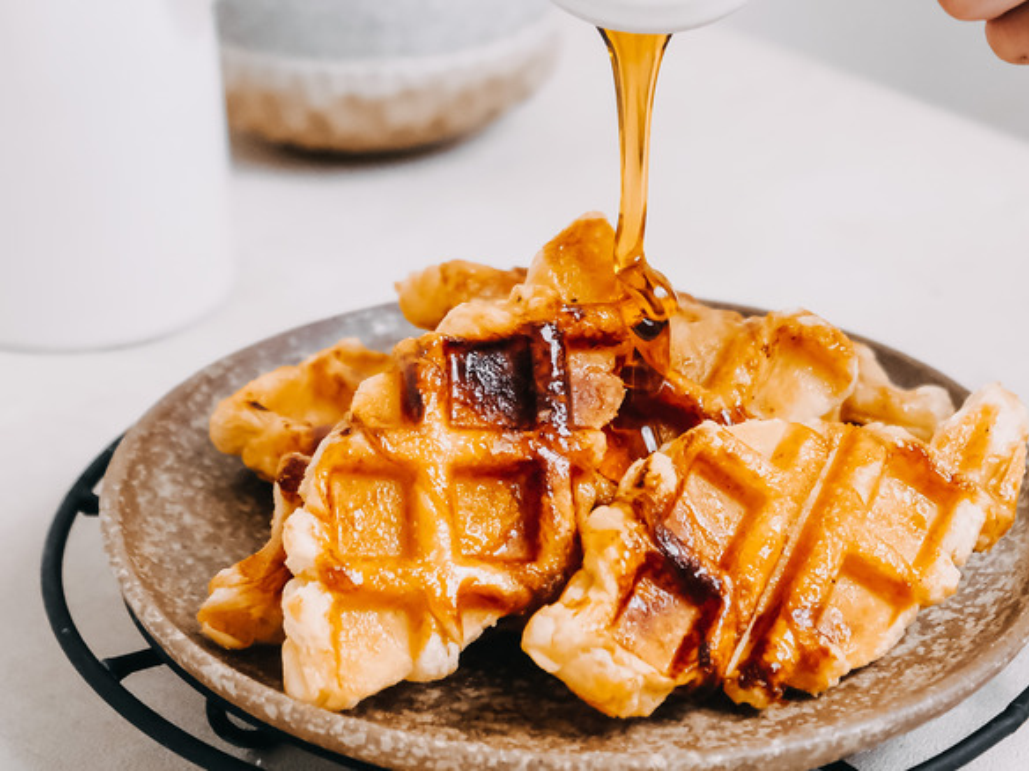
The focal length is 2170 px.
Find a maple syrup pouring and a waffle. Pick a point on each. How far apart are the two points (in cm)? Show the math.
Maple syrup pouring: at (633, 194), depth ≈ 54.0 cm
Waffle: at (777, 553), depth ≈ 49.5 cm
Difference across the image ≈ 9.2 cm
Depth difference = 54.0 - 49.5 = 4.5 cm
Distance = √(difference across the image² + depth difference²) = √(9.2² + 4.5²) = 10.2 cm
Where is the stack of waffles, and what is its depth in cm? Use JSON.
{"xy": [601, 491], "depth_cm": 50.8}
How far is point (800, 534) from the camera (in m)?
0.499
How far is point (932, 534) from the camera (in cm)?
50.3
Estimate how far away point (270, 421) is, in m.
0.553
